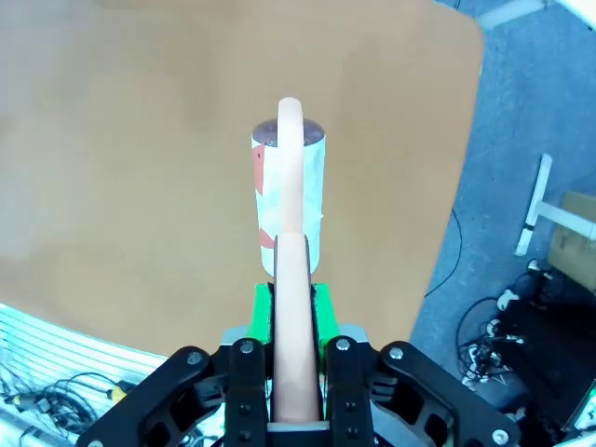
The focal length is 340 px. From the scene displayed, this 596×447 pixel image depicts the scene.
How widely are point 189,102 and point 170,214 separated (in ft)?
0.50

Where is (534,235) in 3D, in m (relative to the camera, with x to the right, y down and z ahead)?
(1.088, 0.025, 1.296)

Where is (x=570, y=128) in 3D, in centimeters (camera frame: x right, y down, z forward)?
(127.3, -47.2, 115.9)

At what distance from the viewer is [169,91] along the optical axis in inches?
15.41

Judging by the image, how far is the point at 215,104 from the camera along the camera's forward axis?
40.0cm

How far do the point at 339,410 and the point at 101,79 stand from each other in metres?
0.48

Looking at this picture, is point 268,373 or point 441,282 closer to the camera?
point 268,373

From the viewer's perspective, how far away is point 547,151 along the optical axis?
1188mm

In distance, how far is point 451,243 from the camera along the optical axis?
4.209ft

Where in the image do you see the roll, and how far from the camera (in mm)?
(286, 186), 156 mm

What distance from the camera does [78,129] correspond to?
0.40 meters

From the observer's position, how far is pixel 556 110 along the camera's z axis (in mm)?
1136

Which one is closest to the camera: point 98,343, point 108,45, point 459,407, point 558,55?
point 459,407

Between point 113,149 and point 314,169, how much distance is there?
0.36 m

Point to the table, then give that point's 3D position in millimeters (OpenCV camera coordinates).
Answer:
[112,141], at (-256, -122, 404)

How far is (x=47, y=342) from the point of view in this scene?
1.952 feet

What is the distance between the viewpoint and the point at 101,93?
38.4cm

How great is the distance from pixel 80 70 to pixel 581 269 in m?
1.74

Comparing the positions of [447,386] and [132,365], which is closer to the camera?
[447,386]
